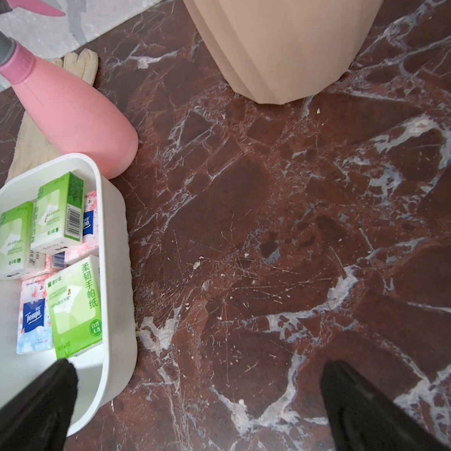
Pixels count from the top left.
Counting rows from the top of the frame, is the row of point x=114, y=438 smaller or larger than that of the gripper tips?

larger

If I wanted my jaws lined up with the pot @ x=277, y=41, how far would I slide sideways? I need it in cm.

5.9 centimetres to the right

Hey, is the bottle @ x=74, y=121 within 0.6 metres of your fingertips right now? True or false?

true

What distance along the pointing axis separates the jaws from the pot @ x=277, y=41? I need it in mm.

178 millimetres

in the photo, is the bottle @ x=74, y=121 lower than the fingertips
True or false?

false

